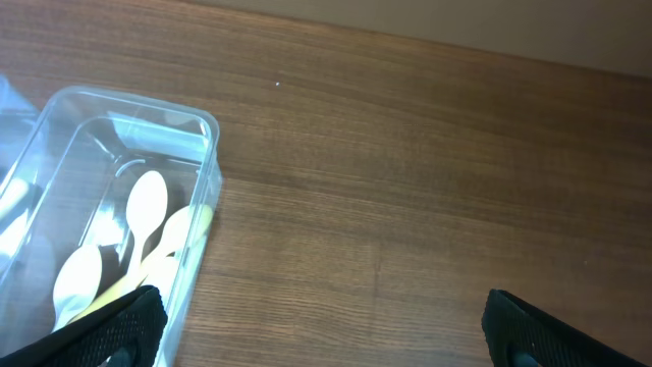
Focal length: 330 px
[INFO] the white spoon @ (79, 274) forward offset from the gripper tips along the approach axis (inches): 6.1
[INFO] the white spoon @ (79, 274) horizontal side vs hand: left
[INFO] tool tip to the container @ (120, 134) along axis (inches): 9.0
[INFO] required lateral move for the container @ (120, 134): left
